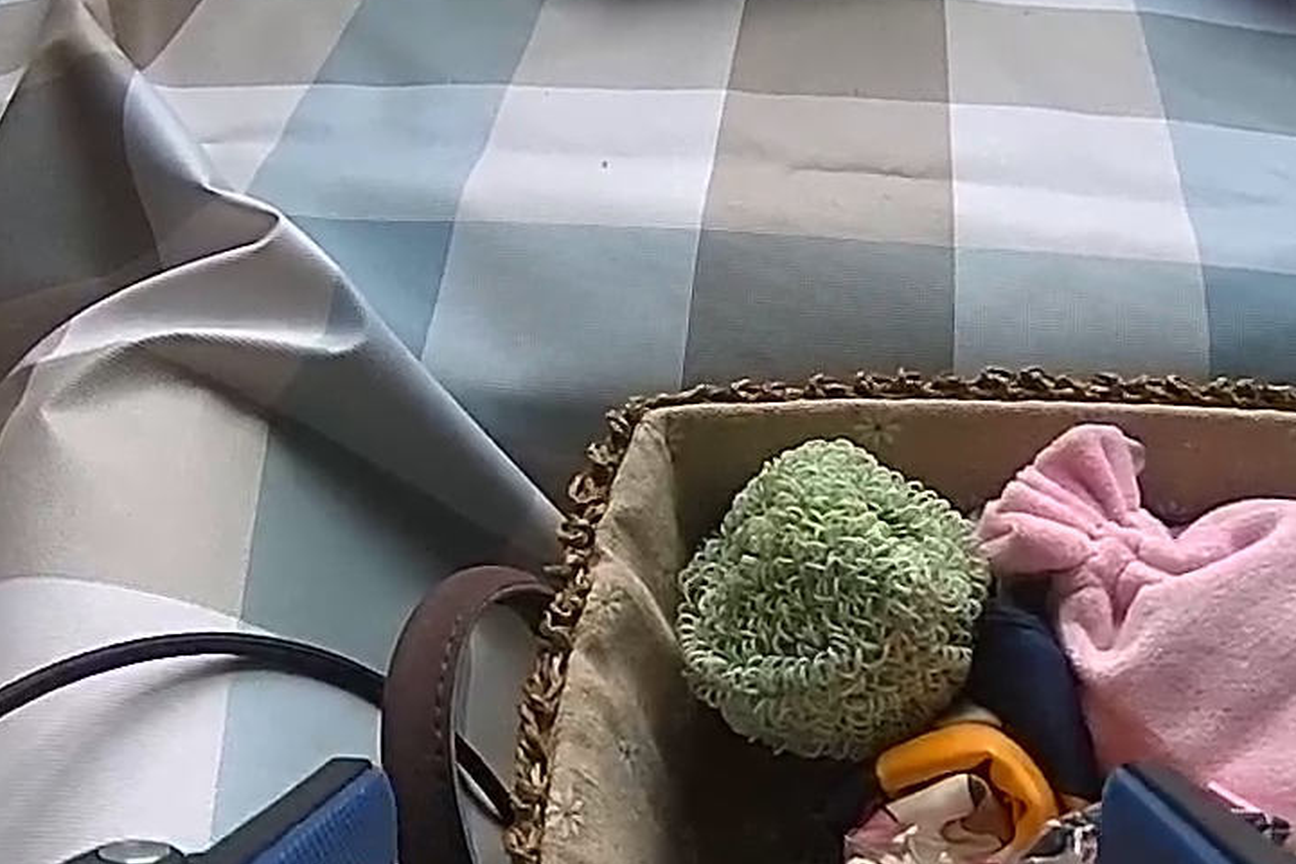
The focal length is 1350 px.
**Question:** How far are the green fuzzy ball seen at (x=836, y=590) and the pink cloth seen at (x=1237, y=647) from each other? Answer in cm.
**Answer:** 7.4

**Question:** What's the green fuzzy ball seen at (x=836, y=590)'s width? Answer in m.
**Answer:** 0.056

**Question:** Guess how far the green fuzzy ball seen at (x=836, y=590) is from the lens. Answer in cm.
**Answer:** 24.4

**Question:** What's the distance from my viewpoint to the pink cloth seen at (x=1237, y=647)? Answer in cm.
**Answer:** 23.1

